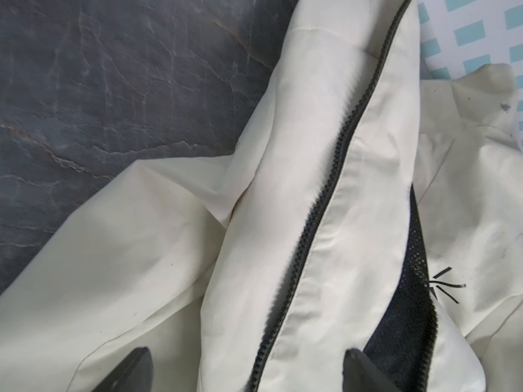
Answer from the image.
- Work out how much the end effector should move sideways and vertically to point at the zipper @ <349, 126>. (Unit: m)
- 0.065 m to the right, 0.065 m up
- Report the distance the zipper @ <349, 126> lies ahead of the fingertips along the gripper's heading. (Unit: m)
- About 0.103 m
